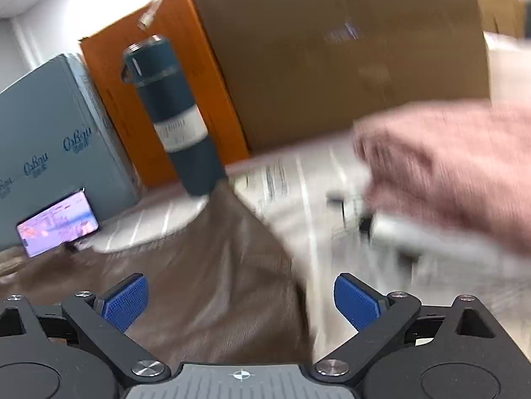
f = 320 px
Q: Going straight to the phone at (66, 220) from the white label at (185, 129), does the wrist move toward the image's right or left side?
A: Left
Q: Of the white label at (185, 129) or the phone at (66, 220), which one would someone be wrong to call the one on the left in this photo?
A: The white label
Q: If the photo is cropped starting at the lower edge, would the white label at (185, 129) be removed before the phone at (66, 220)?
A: No
